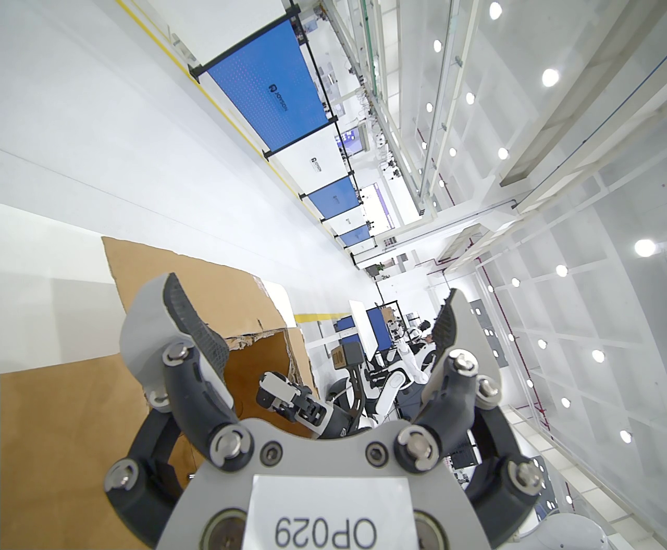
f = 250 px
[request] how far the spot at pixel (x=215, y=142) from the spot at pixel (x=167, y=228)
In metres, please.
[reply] 1.458 m.
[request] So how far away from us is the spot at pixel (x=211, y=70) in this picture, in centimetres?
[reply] 240.3 cm.
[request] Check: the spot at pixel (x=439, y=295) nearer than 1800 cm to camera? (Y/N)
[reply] Y.
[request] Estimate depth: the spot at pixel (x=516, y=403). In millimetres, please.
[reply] 7579 mm.
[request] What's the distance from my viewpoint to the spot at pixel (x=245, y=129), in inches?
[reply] 130.0 in.
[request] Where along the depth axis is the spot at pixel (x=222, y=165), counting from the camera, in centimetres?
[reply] 232.4 cm.
